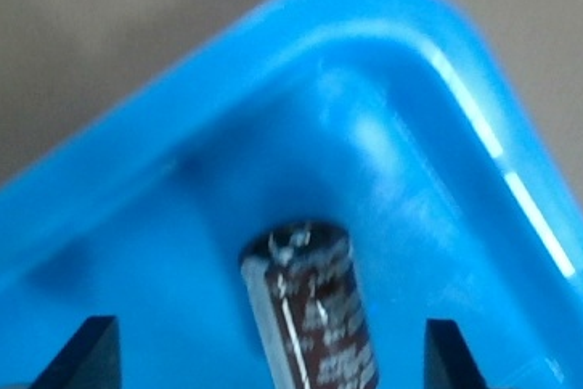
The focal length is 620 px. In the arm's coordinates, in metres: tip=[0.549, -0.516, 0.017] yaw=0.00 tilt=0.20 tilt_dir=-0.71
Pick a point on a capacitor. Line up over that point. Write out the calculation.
Capacitor: at (313, 322)
Going straight down, the gripper lands at: (271, 361)
Gap right in the image ≈ 0.011 m
Gap up in the image ≈ 0.014 m
Image right, in the arm's axes = (cos(yaw), sin(yaw)) = (cos(0.00), sin(0.00)) = (1.000, 0.000)
Image up, in the arm's axes = (-sin(yaw), cos(yaw)) = (0.000, 1.000)
Move = gap right * image right + gap up * image up = 0.011 * (1.000, 0.000) + 0.014 * (0.000, 1.000) = (0.011, 0.014) m
Target = tip + move = (0.549, -0.516) + (0.011, 0.014) = (0.560, -0.502) m
Length of the move = sqrt(0.011^2 + 0.014^2) = 0.018 m
Lined up to begin with (within 0.02 m)? 0.018 < 0.02, so yes
